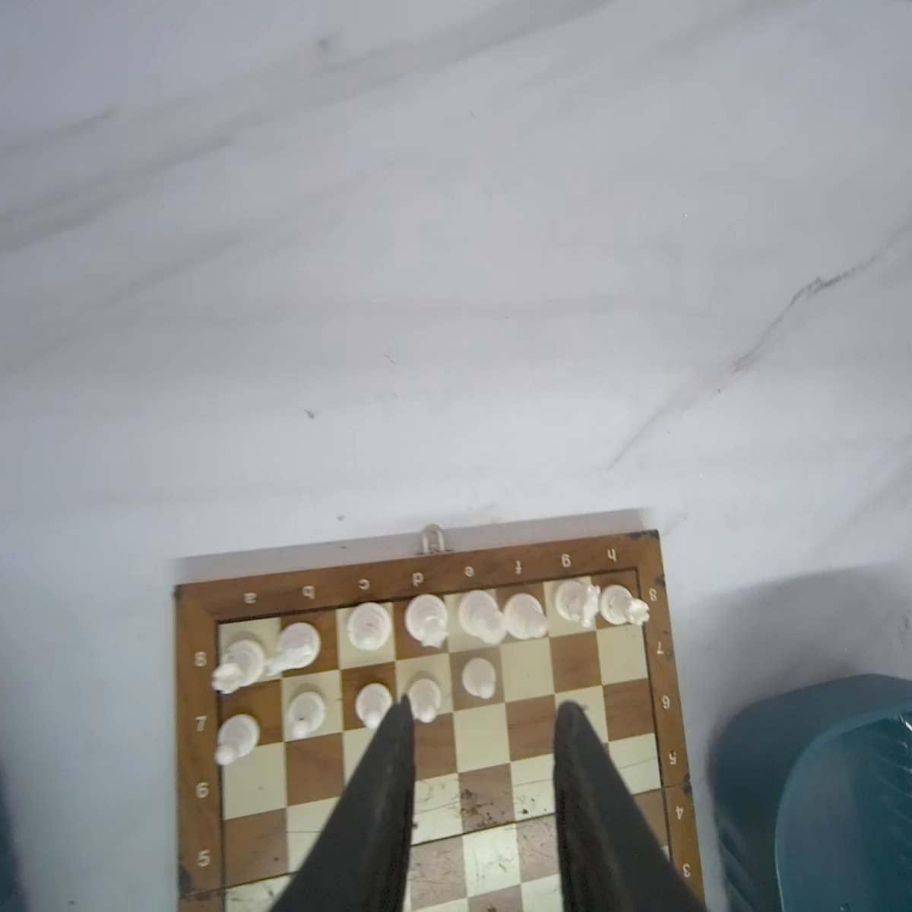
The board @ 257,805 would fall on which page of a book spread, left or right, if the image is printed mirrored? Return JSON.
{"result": "right"}

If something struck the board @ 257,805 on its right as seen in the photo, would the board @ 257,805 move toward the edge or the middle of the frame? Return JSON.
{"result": "the edge"}

